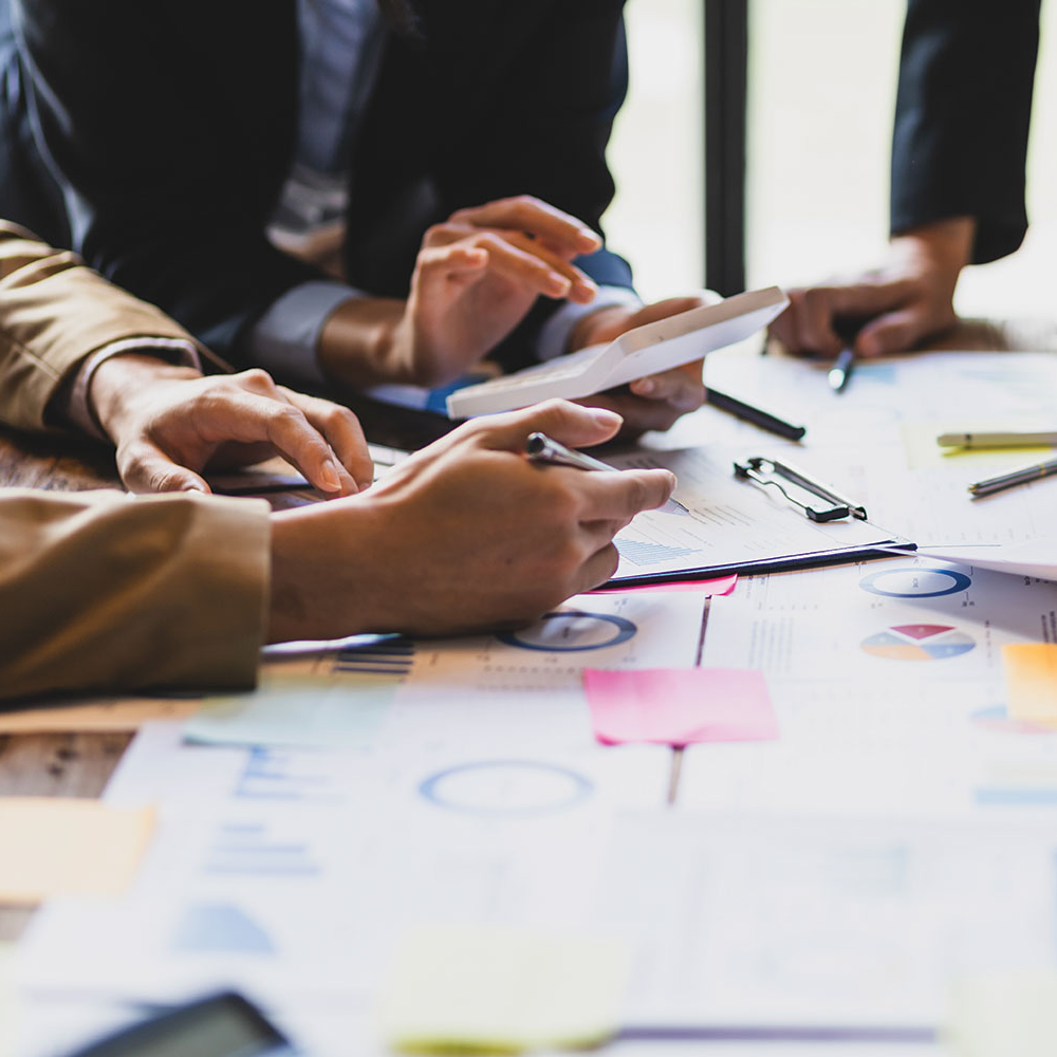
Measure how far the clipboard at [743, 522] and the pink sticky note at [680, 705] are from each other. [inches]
8.2 inches
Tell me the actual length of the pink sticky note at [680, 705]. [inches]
3.1 inches
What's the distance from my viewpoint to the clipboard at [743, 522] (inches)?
42.4 inches
